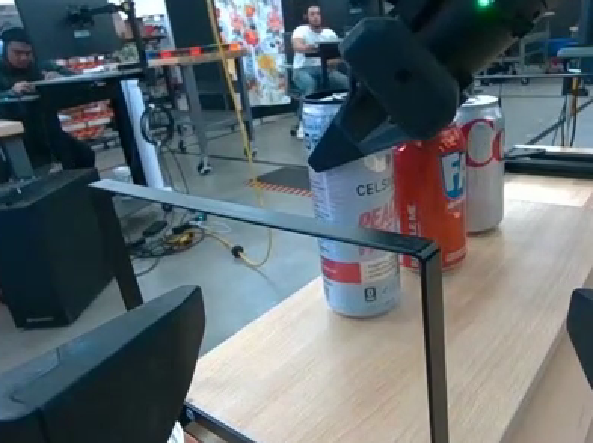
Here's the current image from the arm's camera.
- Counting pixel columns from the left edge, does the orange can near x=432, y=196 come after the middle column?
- yes
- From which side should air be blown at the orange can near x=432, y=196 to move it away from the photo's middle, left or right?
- left
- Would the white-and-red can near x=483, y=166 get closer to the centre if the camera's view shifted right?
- yes
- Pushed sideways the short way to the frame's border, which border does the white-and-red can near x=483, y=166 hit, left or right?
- right
